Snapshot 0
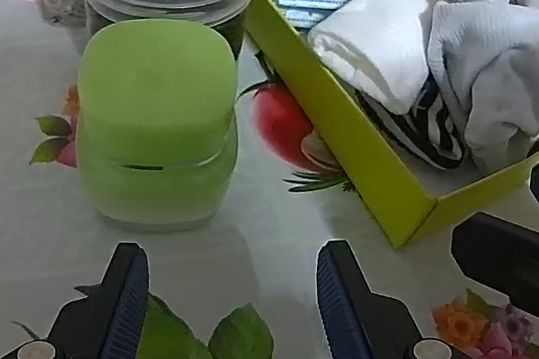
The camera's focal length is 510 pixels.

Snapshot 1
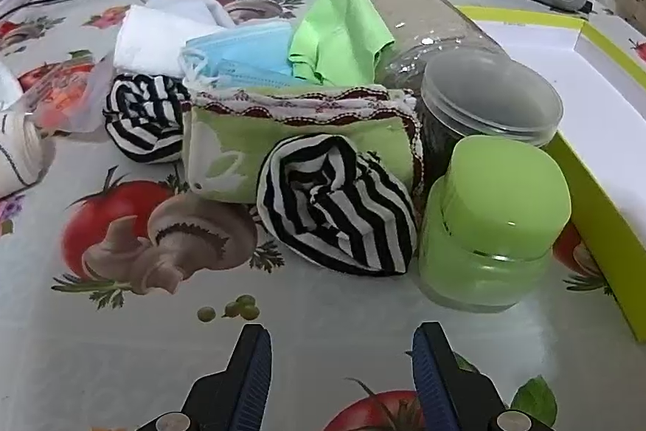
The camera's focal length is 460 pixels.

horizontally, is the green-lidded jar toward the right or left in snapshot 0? left
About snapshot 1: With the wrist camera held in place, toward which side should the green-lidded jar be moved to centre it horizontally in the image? left
